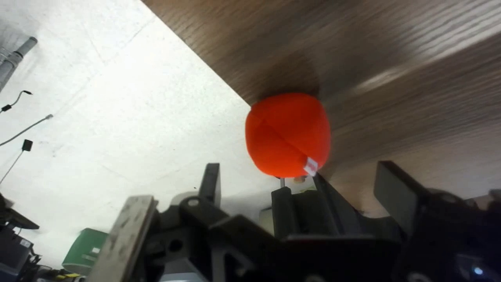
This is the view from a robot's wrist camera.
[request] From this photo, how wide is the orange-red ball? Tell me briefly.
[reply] The orange-red ball: about 2in.
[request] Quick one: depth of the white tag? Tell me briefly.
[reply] About 6in.
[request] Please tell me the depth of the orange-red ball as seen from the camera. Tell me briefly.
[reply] Estimated at 6in.
